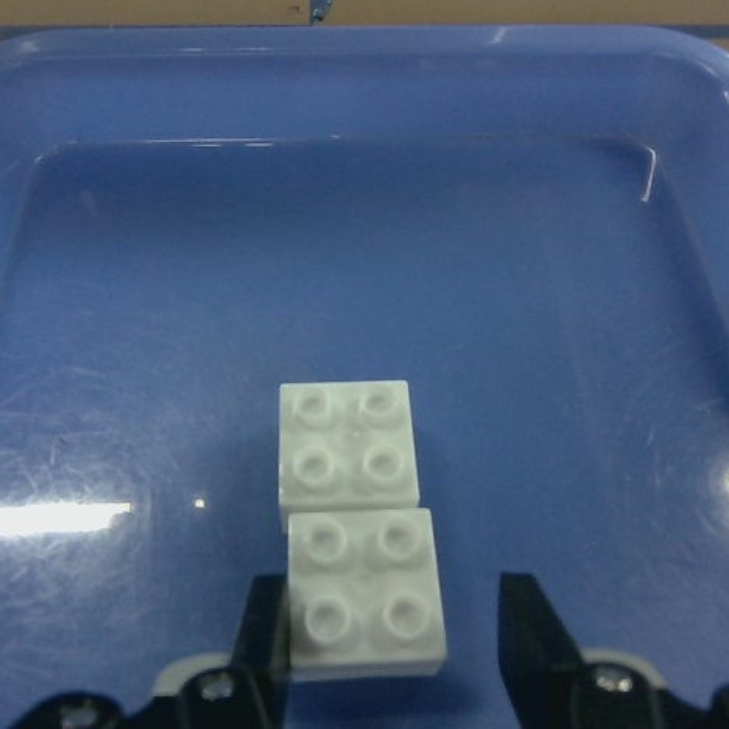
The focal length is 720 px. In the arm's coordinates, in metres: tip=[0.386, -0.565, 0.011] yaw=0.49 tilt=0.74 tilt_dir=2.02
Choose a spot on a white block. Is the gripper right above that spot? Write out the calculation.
White block: pixel (362, 566)
Going straight down, the gripper lands at: (392, 615)
Gap right in the picture ~ -0.007 m
Gap up in the picture ~ 0.006 m
Picture right, in the arm's axes = (cos(yaw), sin(yaw)) = (cos(0.49), sin(0.49)) = (0.882, 0.471)
Picture up, in the arm's axes = (-sin(yaw), cos(yaw)) = (-0.471, 0.882)
Move = gap right * picture right + gap up * picture up = -0.007 * (0.882, 0.471) + 0.006 * (-0.471, 0.882) = (-0.009, 0.002) m
Goal = tip + move = (0.386, -0.565) + (-0.009, 0.002) = (0.377, -0.563) m
Length of the move = sqrt((-0.009)**2 + 0.002**2) = 0.009 m
Lined up (within 0.02 m)? 0.009 < 0.02, so yes
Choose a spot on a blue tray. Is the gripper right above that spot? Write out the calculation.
Blue tray: pixel (566, 229)
Going straight down, the gripper lands at: (392, 615)
Gap right in the picture ~ 0.065 m
Gap up in the picture ~ 0.123 m
Picture right, in the arm's axes = (cos(yaw), sin(yaw)) = (cos(0.49), sin(0.49)) = (0.882, 0.471)
Picture up, in the arm's axes = (-sin(yaw), cos(yaw)) = (-0.471, 0.882)
Move = gap right * picture right + gap up * picture up = 0.065 * (0.882, 0.471) + 0.123 * (-0.471, 0.882) = (-0.001, 0.139) m
Goal = tip + move = (0.386, -0.565) + (-0.001, 0.139) = (0.385, -0.426) m
Length of the move = sqrt((-0.001)**2 + 0.139**2) = 0.139 m
Lined up (within 0.02 m)? 0.139 >= 0.02, so no
